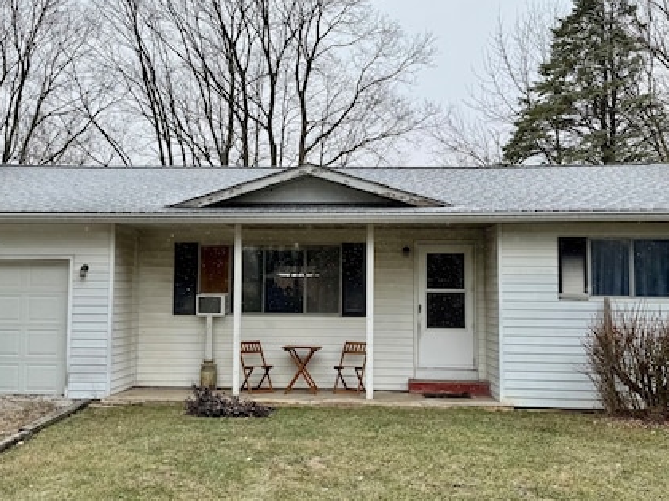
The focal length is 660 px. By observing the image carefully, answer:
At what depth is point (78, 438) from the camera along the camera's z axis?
6.12 meters

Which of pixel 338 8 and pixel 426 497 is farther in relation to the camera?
pixel 338 8

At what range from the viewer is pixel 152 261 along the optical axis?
9.12m

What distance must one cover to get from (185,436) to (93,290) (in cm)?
283

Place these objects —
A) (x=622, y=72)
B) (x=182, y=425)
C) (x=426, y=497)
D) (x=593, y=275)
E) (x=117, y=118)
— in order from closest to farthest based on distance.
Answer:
(x=426, y=497), (x=182, y=425), (x=593, y=275), (x=622, y=72), (x=117, y=118)

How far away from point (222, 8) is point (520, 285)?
1664 centimetres

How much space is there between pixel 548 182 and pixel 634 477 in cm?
540

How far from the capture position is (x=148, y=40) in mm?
21388

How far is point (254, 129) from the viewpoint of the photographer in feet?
69.2

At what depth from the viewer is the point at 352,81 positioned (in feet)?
68.5

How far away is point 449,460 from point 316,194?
13.8 ft

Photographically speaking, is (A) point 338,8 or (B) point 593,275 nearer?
(B) point 593,275

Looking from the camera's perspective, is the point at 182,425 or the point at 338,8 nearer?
the point at 182,425

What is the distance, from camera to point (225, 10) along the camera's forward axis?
2113 cm

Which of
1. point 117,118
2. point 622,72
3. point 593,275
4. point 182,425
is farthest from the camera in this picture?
point 117,118

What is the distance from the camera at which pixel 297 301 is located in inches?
357

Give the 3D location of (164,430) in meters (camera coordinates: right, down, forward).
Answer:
(-1.68, 1.78, 6.47)

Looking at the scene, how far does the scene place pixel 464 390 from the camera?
27.6ft

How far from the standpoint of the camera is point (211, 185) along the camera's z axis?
10166mm

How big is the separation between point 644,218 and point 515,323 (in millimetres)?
1877

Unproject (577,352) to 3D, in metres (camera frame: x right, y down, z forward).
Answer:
(2.88, 1.21, 7.84)

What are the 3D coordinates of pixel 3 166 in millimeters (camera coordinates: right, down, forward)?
(-5691, -1454, 11200)

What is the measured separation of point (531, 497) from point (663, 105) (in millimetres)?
16150
